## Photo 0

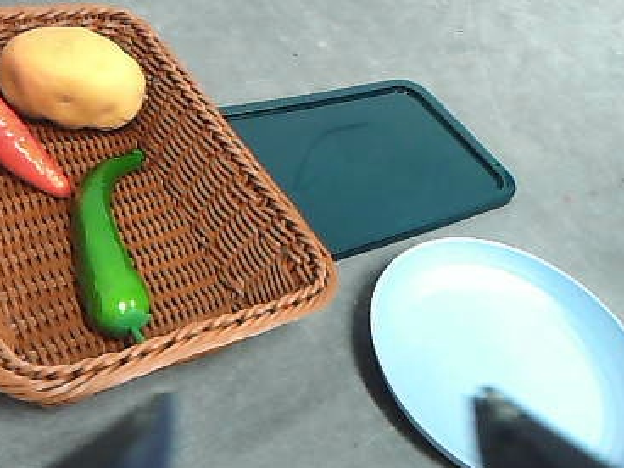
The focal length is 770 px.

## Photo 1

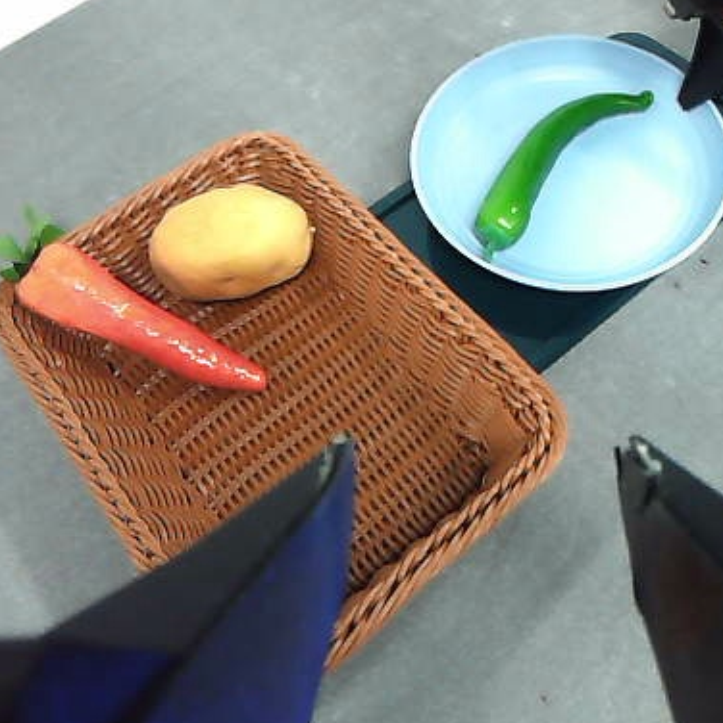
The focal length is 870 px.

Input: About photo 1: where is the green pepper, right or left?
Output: Right.
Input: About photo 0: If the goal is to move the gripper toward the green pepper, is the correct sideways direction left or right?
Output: Left.
